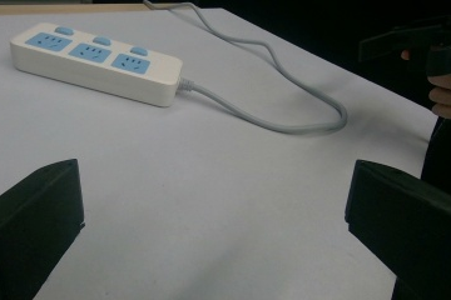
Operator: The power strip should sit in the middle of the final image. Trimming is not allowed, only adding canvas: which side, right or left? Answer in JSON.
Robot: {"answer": "left"}
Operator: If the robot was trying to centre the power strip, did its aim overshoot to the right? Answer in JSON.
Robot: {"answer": "yes"}
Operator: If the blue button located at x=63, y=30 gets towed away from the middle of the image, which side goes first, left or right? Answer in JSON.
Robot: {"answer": "left"}
